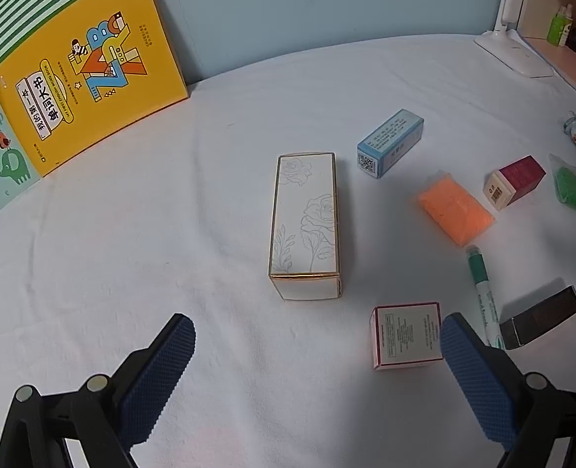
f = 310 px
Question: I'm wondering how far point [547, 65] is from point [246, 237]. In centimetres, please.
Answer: About 60.6 centimetres

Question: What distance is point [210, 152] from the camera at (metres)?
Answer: About 0.334 metres

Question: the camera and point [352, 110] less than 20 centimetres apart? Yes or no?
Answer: No

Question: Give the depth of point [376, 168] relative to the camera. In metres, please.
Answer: About 0.264 metres

